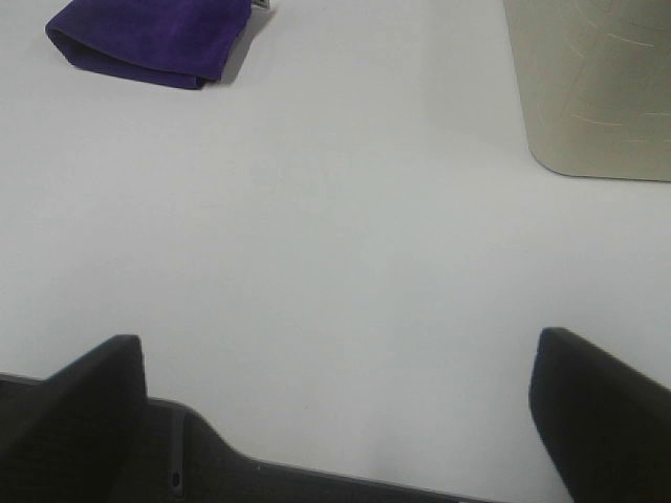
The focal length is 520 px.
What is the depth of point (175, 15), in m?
0.516
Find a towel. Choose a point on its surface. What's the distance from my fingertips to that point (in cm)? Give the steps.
Where the fingertips would meet: at (336, 369), depth ≈ 12.0 cm
Towel: at (151, 38), depth ≈ 50.6 cm
Forward = object depth − fingertip depth = 50.6 − 12.0 = 38.6 cm
Right of the fingertips ≈ -17.6 cm
Down from the fingertips ≈ -21.8 cm
Total distance = √(forward² + right² + down²) = √(38.6² + (-17.6)² + (-21.8)²) = 47.7 cm
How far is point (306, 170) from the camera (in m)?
0.449
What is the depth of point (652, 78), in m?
0.337
